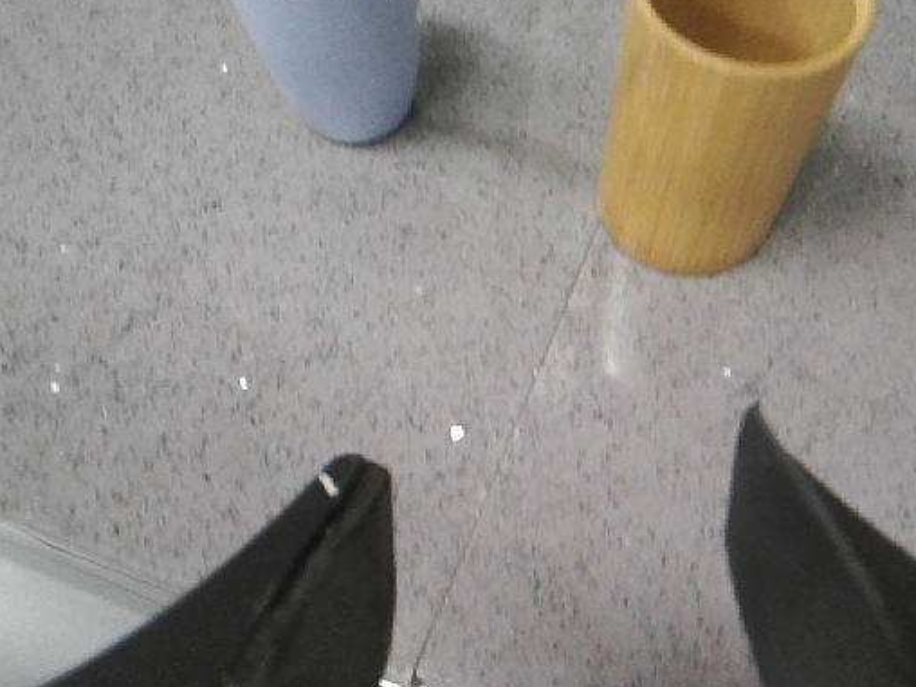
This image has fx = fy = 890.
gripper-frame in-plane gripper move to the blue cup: 8 centimetres left, 3 centimetres up
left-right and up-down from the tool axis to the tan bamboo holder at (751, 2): 8 centimetres right, 5 centimetres up
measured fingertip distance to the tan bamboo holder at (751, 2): 28 centimetres
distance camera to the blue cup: 35 centimetres
